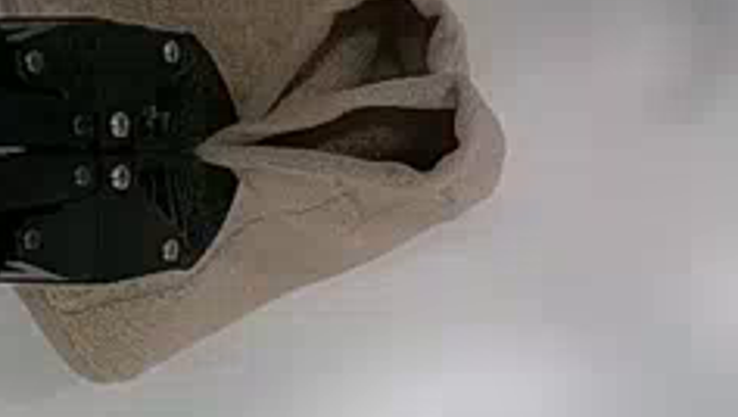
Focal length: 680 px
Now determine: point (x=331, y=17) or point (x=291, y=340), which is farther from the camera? Point (x=291, y=340)
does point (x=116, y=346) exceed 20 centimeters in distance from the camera Yes
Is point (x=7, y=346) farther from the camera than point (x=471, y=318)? No
